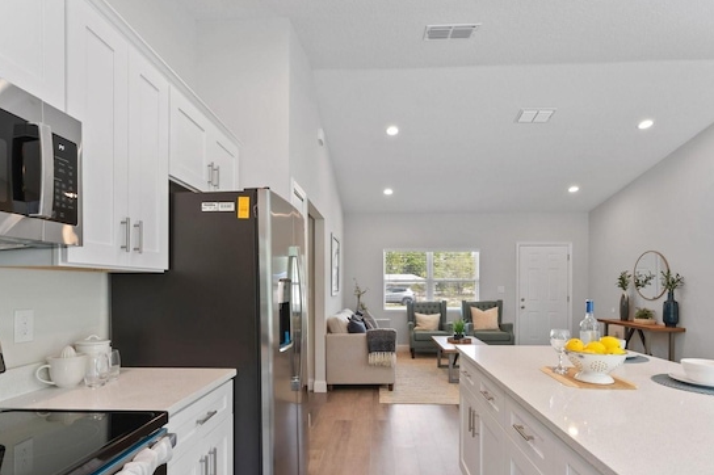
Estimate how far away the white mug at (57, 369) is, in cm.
153.9
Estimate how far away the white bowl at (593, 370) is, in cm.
155.9
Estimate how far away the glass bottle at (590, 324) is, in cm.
184.2
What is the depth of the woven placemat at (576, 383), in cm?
158.1
